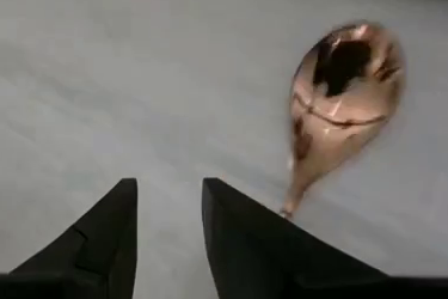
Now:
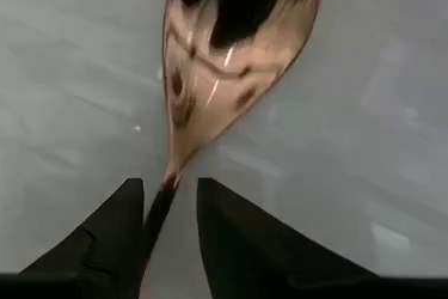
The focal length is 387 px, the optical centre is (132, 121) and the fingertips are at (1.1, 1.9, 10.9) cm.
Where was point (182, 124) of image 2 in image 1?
[301, 157]
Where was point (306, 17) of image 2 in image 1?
[393, 90]
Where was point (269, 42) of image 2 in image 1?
[366, 105]
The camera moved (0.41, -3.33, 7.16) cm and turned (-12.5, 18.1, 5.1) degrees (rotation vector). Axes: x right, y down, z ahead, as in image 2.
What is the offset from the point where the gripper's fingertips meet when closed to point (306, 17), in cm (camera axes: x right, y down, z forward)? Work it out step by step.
In image 1: (393, 90)
Lens distortion: small
Without the rotation = (393, 90) rotated by (12.5, -18.1, -5.1) degrees = (242, -4)
Shift in x = 242 - 306 = -64 px
Pixels from centre = 242 - 132 = 110 px
Depth = (focal length * move right - pixels from centre * move ahead) / shift = (387 * 0.41 - 110 * 7.16) / (-64) = (158.67 - 787.6) / (-64) = -628.93 / (-64) = 9.8 cm
Right of the camera = (x - centre x) * depth / focal length = (306 - 132) * 9.8 / 387 = 4.4 cm
Down from the camera = (y - centre y) * depth / focal length = (17 - 121) * 9.8 / 387 = -2.6 cm
Offset = (right, down, depth) - fingertips = (4.4, -2.6, 9.8) - (1.1, 1.9, 10.9) = (3.3, -4.5, -1.1) cm
Would closing now pinch that exact spot? no
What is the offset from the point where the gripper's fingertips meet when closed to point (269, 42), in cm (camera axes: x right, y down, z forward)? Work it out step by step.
In image 1: (366, 105)
Lens distortion: small
Without the rotation = (366, 105) rotated by (12.5, -18.1, -5.1) degrees = (221, 11)
Shift in x = 221 - 269 = -48 px
Pixels from centre = 221 - 132 = 89 px
Depth = (focal length * move right - pixels from centre * move ahead) / shift = (387 * 0.41 - 89 * 7.16) / (-48) = (158.67 - 637.24) / (-48) = -478.57 / (-48) = 10.0 cm
Right of the camera = (x - centre x) * depth / focal length = (269 - 132) * 10.0 / 387 = 3.5 cm
Down from the camera = (y - centre y) * depth / focal length = (42 - 121) * 10.0 / 387 = -2.0 cm
Offset = (right, down, depth) - fingertips = (3.5, -2.0, 10.0) - (1.1, 1.9, 10.9) = (2.4, -3.9, -0.9) cm
Would closing now pinch that exact spot? no
